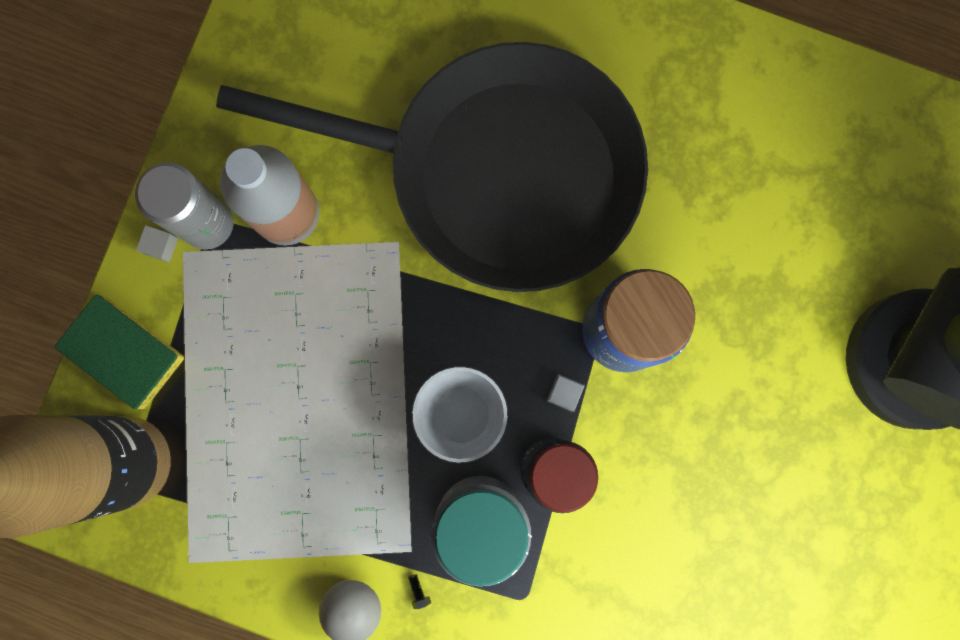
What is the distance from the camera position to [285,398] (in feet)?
3.122

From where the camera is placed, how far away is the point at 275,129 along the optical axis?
978 mm

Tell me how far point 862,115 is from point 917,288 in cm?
17.9

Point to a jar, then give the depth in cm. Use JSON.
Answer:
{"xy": [559, 475], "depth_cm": 80.9}

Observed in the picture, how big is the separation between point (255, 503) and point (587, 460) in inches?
13.13

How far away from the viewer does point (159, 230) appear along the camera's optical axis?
942mm

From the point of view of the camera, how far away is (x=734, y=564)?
3.081 feet

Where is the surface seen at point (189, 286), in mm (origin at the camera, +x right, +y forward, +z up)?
(-282, 962, 32)

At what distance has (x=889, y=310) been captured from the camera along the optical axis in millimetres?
929

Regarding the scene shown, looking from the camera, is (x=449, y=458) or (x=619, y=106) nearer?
(x=449, y=458)

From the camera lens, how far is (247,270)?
0.964 m

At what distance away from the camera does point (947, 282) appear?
2.767ft

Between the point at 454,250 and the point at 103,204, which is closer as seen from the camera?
the point at 454,250

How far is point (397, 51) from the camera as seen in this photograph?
0.987 m

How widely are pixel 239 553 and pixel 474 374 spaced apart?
28.6 cm

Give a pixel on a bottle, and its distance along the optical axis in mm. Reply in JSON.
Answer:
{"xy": [269, 194], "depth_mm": 825}

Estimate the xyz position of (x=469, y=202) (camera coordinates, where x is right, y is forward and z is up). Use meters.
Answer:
(-0.010, 0.968, 0.115)

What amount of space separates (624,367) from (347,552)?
31.4 cm

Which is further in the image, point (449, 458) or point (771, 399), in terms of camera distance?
point (771, 399)
